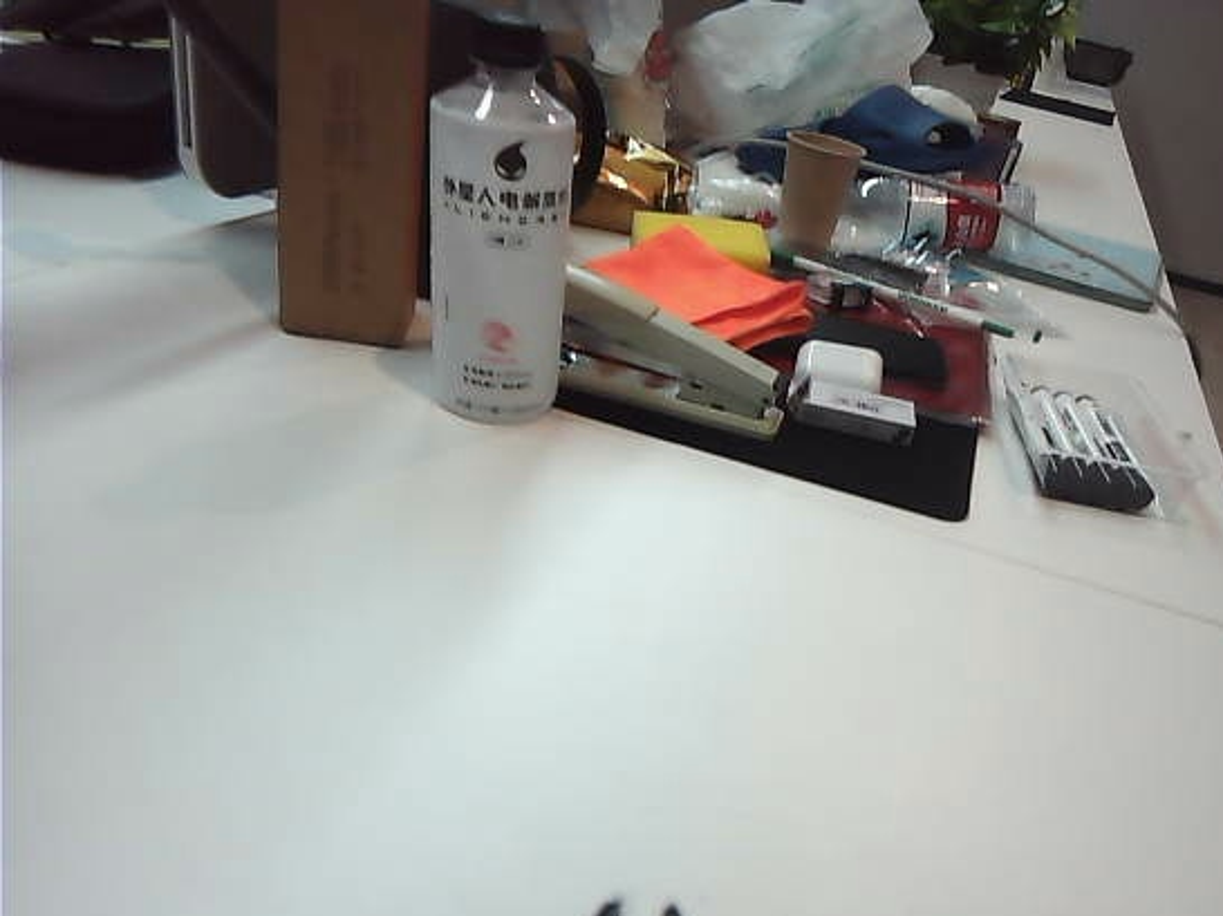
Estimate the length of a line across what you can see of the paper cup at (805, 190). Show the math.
Physical size ≈ 5.9 cm
Opposite edges: (781, 188), (846, 195)
Size in pixels = √((846 - 781)² + (195 - 188)²) = 65 px
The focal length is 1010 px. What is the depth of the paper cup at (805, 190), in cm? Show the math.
Depth = focal length × physical size / size in pixels = 1010 × 5.9 / 65 = 91.7 cm
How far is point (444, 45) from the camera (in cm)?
56.6
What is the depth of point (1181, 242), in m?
4.147
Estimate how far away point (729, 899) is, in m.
0.303
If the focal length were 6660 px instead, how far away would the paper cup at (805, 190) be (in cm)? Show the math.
Depth = focal length × physical size / size in pixels = 6660 × 5.9 / 65 = 604.5 cm
